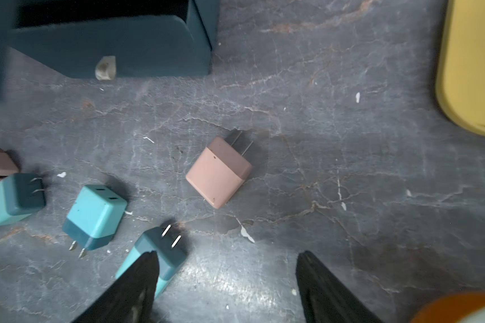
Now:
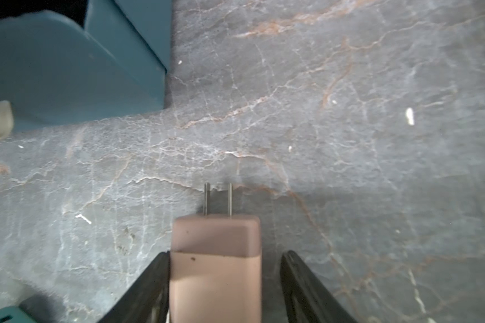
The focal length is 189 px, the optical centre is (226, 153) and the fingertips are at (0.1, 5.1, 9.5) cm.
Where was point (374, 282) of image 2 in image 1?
[319, 184]
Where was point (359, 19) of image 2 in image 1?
[341, 31]
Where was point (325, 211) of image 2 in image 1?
[299, 146]
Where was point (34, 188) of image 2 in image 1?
[113, 117]
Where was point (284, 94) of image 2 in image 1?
[286, 75]
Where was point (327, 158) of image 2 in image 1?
[305, 117]
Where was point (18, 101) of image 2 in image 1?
[121, 57]
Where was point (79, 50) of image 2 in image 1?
[179, 35]
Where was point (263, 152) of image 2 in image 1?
[268, 109]
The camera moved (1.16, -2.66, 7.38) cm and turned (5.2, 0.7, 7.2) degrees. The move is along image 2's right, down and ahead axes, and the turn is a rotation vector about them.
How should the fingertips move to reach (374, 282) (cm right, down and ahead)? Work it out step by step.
In image 1: (319, 184)
Lens distortion: small
Without the rotation = (319, 184) rotated by (-5.2, -0.7, -7.2) degrees = (322, 190)
Disparity in y = 190 - 282 = -92 px
Pixels from centre = 190 - 153 = 37 px
Depth = (focal length * move down - pixels from centre * move ahead) / disparity = (189 * (-2.66) - 37 * 7.38) / (-92) = (-502.74 - 273.06) / (-92) = -775.8 / (-92) = 8.4 cm
Right of the camera ≈ 6.6 cm
Down from the camera ≈ 5.4 cm
From the fingertips = (right, down, depth) - fingertips = (6.6, 5.4, 8.4) - (0.1, 5.1, 9.5) = (6.5, 0.3, -1.1) cm
If I closed now, would that point be between the fingertips? no
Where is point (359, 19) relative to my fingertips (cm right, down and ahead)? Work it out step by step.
In image 1: (341, 31)
Lens distortion: small
Without the rotation = (341, 31) rotated by (-5.2, -0.7, -7.2) degrees = (318, 42)
Disparity in x = 318 - 359 = -41 px
Pixels from centre = 318 - 226 = 92 px
Depth = (focal length * move right - pixels from centre * move ahead) / disparity = (189 * 1.16 - 92 * 7.38) / (-41) = (219.24 - 678.96) / (-41) = -459.72 / (-41) = 11.2 cm
Right of the camera ≈ 7.9 cm
Down from the camera ≈ -7.4 cm
From the fingertips = (right, down, depth) - fingertips = (7.9, -7.4, 11.2) - (0.1, 5.1, 9.5) = (7.8, -12.5, 1.7) cm
If I closed now, would that point be between the fingertips? no
